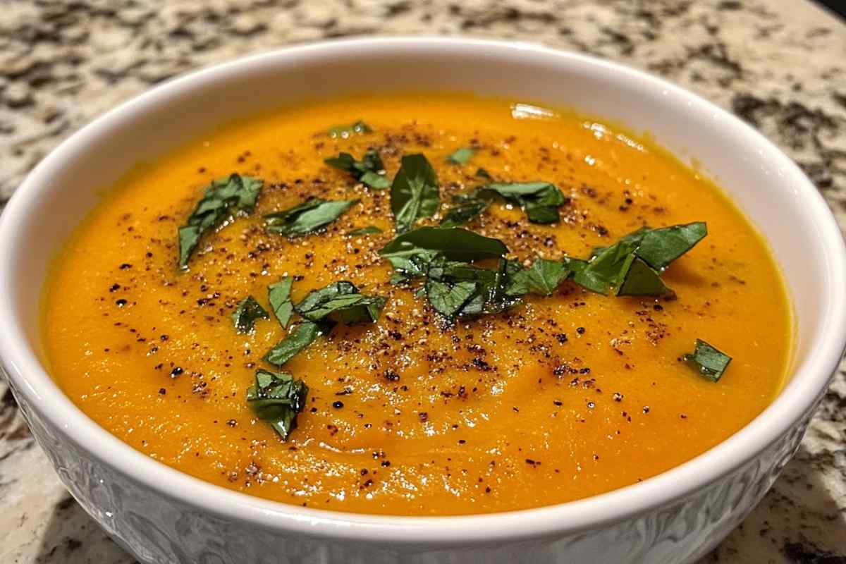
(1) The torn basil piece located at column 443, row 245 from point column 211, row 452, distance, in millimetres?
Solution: 60
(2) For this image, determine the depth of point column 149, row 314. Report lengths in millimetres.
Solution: 239
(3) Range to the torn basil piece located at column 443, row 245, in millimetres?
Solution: 244
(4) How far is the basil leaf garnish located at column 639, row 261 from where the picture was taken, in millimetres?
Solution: 235
